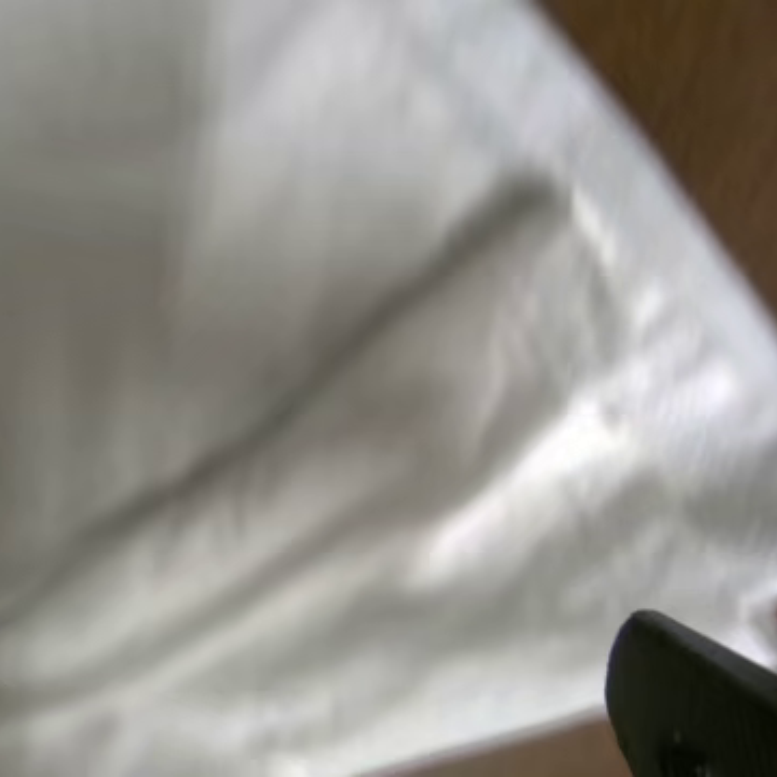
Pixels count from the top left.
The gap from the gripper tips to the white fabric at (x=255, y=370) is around 12 cm.
